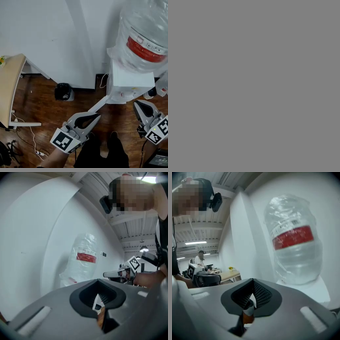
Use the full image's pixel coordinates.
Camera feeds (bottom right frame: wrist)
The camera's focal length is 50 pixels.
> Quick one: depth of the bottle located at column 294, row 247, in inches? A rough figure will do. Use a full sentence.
From the viewpoint of this photo, the bottle located at column 294, row 247 is 6in away.
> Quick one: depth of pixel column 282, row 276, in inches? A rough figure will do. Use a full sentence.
From the viewpoint of this photo, pixel column 282, row 276 is 9in away.
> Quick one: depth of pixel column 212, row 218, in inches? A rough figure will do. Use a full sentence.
From the viewpoint of this photo, pixel column 212, row 218 is 51in away.
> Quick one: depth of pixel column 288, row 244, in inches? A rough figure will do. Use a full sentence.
From the viewpoint of this photo, pixel column 288, row 244 is 7in away.
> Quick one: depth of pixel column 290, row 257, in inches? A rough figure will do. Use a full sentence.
From the viewpoint of this photo, pixel column 290, row 257 is 7in away.
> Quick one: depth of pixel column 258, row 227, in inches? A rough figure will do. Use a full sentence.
From the viewpoint of this photo, pixel column 258, row 227 is 24in away.
